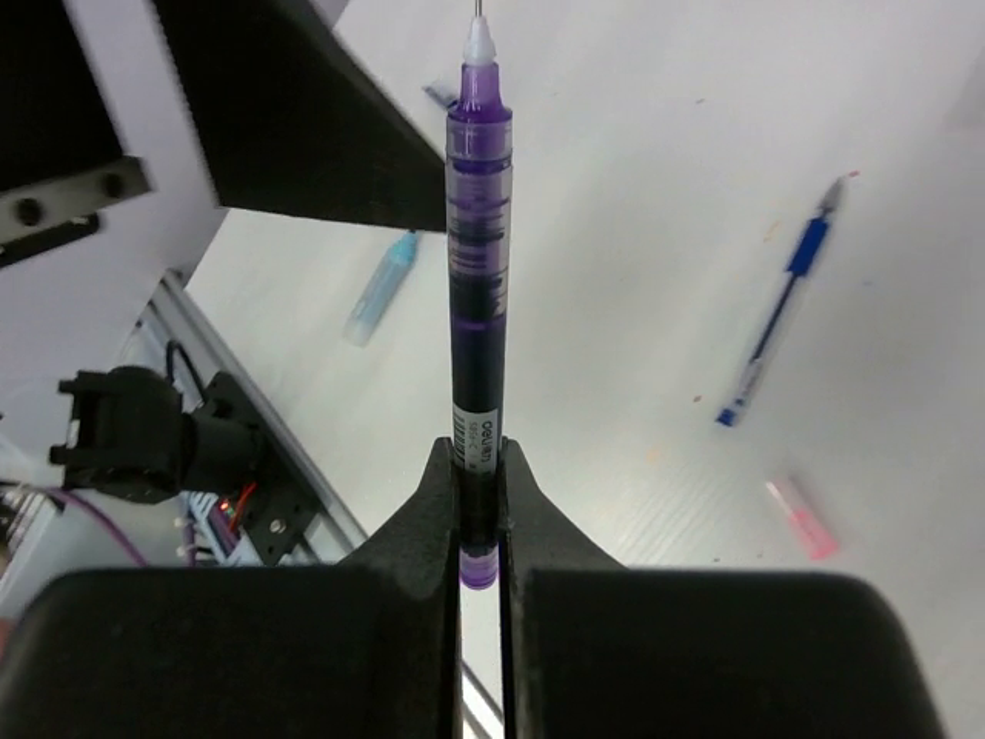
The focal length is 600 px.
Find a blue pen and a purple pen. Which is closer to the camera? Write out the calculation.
Blue pen: at (811, 239), depth ≈ 29.9 cm
Purple pen: at (480, 122), depth ≈ 8.0 cm
Comparison: 8.0 < 29.9
Answer: purple pen
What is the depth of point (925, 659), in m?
0.240
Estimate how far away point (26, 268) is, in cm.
61.5
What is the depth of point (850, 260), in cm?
29.2
